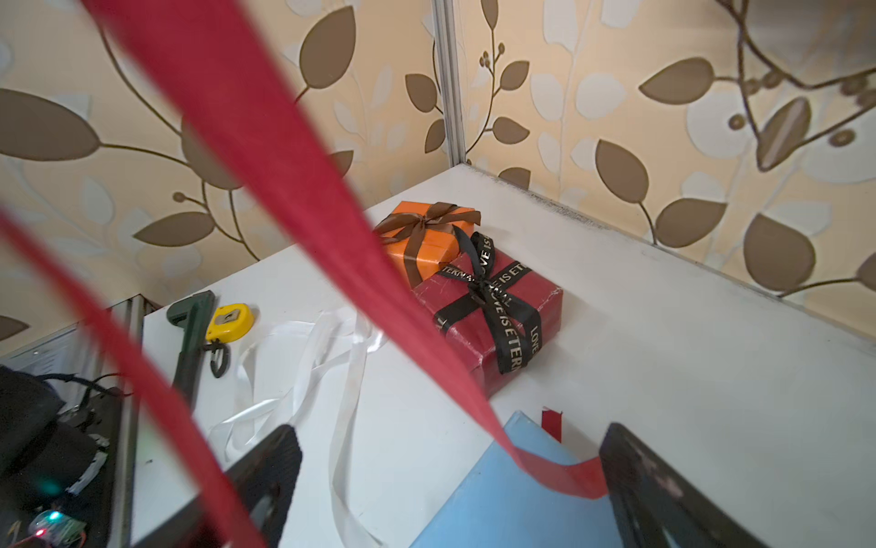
What forward distance along the gripper's pointing direction separates the fingertips from the dark red box near (470, 339)? A rough figure will do. -> 191 mm.
How far from the camera would you say the satin black ribbon near (518, 345) is? A rough figure will do. -> 293 mm.
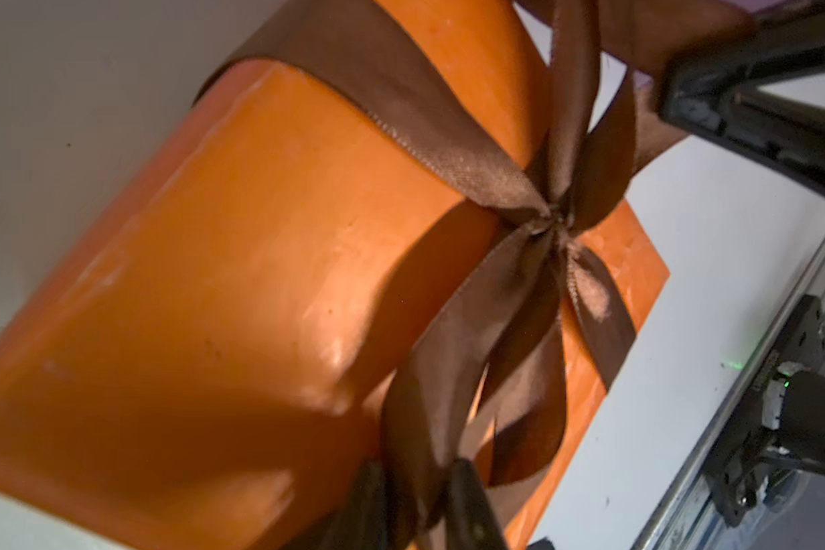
What forward distance along the gripper's pointing direction separates the fingertips from the brown ribbon near (487, 350)? A rough figure will do. -> 12 mm.
How far from the camera would you say the orange gift box near (166, 406) is? A rough figure will do. -> 77 mm.
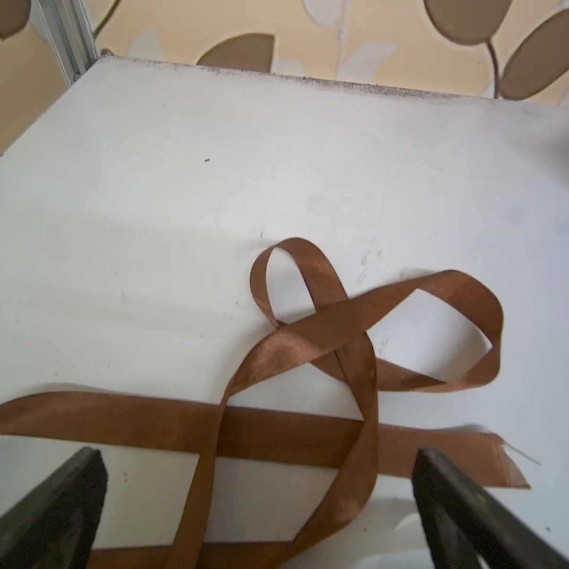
What forward distance along the gripper's pointing direction separates the fingertips from the brown ribbon near (363, 447)? A rough figure will do. -> 36 mm.
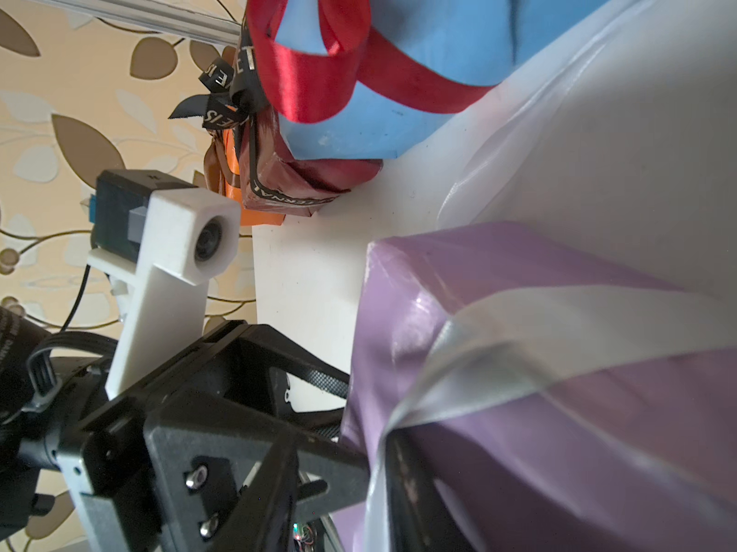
What forward distance along the gripper's pointing direction separates the fingertips from the ribbon near (307, 81)? A rough figure will do. -> 38 mm.
